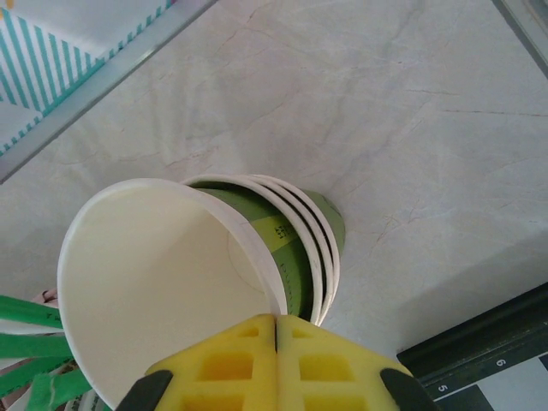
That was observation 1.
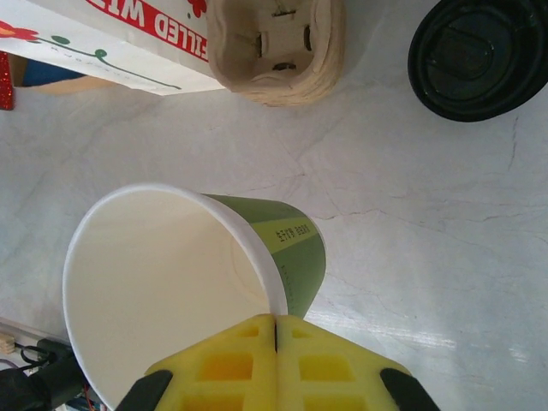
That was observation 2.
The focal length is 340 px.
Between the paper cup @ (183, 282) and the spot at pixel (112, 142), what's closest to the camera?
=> Going with the paper cup @ (183, 282).
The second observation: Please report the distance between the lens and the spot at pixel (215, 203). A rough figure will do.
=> Depth: 0.10 m.
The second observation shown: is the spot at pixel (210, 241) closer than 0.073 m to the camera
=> no
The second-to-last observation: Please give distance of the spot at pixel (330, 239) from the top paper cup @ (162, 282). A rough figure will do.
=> 0.08 m or so.
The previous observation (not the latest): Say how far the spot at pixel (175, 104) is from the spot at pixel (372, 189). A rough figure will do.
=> It comes to 0.19 m.
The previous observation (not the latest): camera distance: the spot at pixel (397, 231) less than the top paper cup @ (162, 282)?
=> no
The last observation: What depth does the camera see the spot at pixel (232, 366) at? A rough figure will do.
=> It's 0.07 m away.
